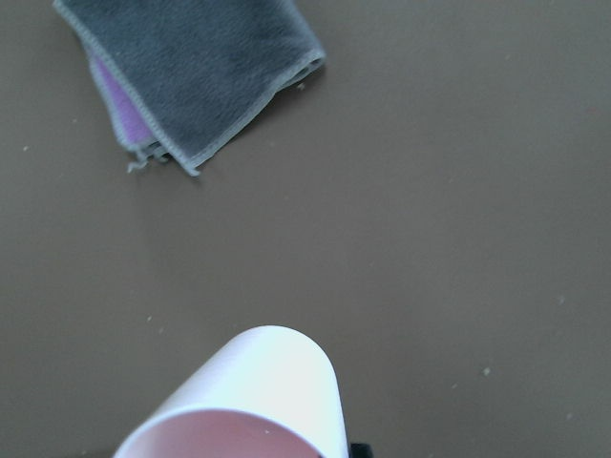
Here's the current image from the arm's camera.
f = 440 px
[request] Does the point at (19, 371) or the point at (377, 71) sit farther from the camera?
(A) the point at (19, 371) (B) the point at (377, 71)
[reply] (A)
[request] closest to cam between the point at (570, 270) and the point at (190, 164)?
(A) the point at (570, 270) (B) the point at (190, 164)
[reply] (A)
[request] Looking from the camera, how much further away is the point at (110, 270) than the point at (509, 303)?
(A) 1.9 inches (B) 1.1 inches
[reply] (A)
[request] what's the real distance the point at (377, 71) to the point at (110, 270)
(A) 29.6 inches (B) 4.2 inches (C) 15.5 inches (D) 8.1 inches
[reply] (D)
[request] What distance is there between the point at (364, 342) and the point at (509, 303)?
(A) 13.3 inches (B) 6.5 inches (C) 3.2 inches
[reply] (C)
[request] Where along the depth axis is the point at (364, 342), counting from the camera?
(A) 9.9 inches (B) 4.9 inches
[reply] (A)
